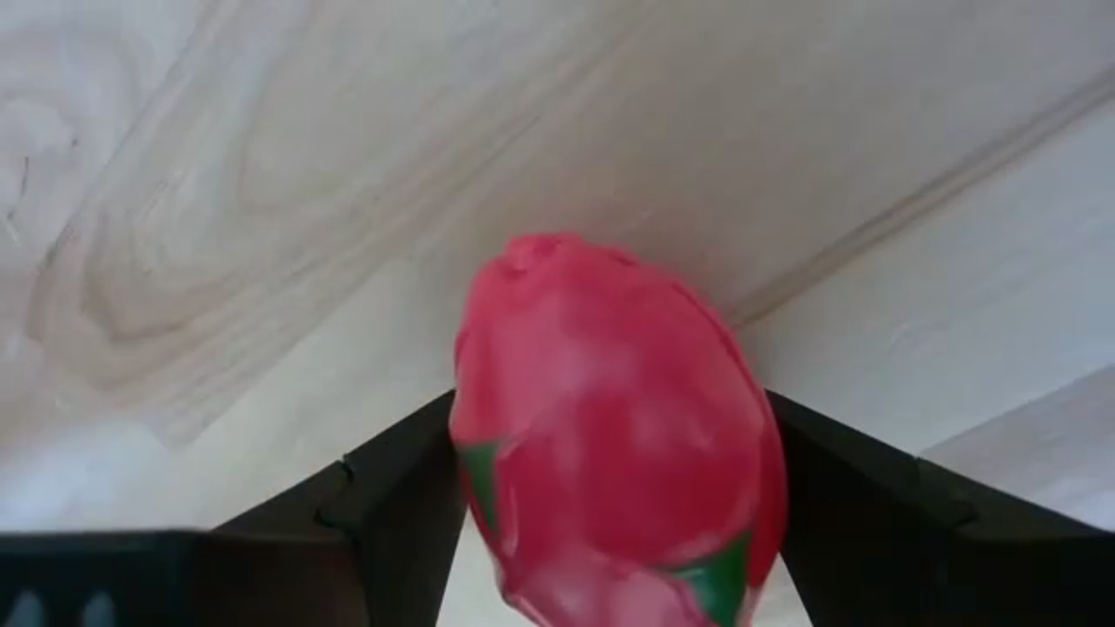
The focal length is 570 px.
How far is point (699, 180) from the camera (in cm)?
8.8
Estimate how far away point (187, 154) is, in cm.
9.7
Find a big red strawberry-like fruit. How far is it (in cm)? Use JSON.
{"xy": [608, 434], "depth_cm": 7.0}
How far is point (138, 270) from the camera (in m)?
0.110
